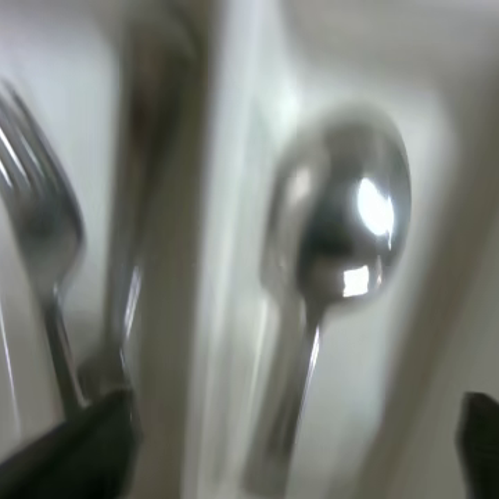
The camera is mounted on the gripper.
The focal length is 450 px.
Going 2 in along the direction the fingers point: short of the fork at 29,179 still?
Yes
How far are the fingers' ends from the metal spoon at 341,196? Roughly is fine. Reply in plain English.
Measured from the fingertips, the metal spoon at 341,196 is 8 cm away.
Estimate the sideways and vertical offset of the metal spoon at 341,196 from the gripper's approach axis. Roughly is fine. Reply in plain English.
The sideways and vertical offset from the gripper's axis to the metal spoon at 341,196 is 2 cm right and 2 cm up.
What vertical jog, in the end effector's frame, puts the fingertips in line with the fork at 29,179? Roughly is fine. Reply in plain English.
For the arm to point straight at the fork at 29,179, its up/down shift in the gripper frame is 3 cm up.
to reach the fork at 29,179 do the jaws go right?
No
